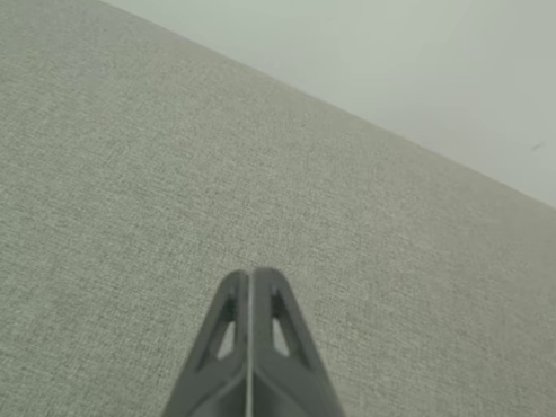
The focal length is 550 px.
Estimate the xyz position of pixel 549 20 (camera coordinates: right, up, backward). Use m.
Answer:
(0.270, 0.186, -0.581)

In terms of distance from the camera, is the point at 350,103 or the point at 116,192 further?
the point at 350,103

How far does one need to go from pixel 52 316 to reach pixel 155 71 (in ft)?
0.72

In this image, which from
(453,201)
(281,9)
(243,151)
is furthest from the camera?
(281,9)

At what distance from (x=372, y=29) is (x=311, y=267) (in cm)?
40.7

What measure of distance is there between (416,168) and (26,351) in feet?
1.02

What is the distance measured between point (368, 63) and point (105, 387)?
0.51 metres

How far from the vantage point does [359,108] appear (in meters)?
0.64

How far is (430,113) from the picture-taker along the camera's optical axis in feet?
2.09

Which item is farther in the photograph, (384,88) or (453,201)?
(384,88)

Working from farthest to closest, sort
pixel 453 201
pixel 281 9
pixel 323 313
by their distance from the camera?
pixel 281 9 > pixel 453 201 > pixel 323 313

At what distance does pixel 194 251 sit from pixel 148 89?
5.63 inches

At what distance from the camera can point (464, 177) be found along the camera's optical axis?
446 mm

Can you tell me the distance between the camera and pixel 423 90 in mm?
627

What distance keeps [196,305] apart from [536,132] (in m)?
0.54

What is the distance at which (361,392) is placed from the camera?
0.22 m

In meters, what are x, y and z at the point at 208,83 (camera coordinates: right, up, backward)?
(-0.049, 0.085, -0.385)

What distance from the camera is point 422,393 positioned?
23.1cm

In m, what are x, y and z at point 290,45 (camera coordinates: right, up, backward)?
(0.012, 0.175, -0.616)

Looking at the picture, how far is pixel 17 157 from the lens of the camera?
24.6 cm

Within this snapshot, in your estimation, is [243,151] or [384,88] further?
[384,88]

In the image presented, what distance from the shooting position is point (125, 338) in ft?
0.65

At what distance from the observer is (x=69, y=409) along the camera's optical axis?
0.557 ft
